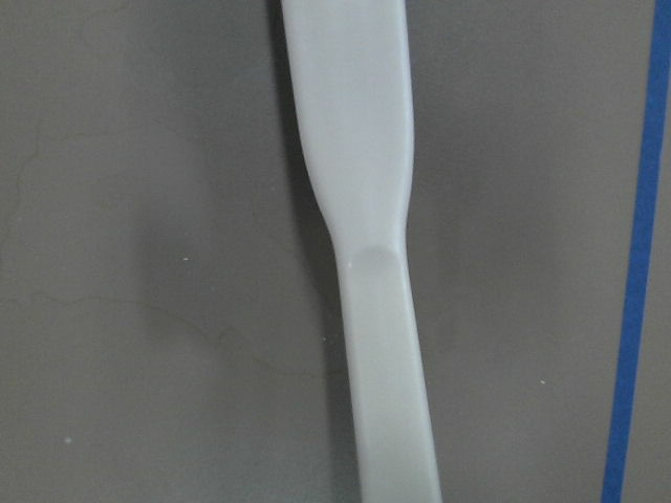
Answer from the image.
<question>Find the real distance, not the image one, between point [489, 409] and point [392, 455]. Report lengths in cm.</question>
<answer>9.4 centimeters.</answer>
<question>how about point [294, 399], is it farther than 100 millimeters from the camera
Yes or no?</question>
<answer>Yes.</answer>
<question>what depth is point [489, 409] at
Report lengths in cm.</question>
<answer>22.8 centimeters.</answer>
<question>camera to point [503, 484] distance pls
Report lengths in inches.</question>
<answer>9.2 inches.</answer>
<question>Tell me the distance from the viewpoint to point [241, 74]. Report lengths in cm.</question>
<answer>20.5 centimeters.</answer>
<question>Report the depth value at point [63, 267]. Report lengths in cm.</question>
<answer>21.1 centimeters.</answer>
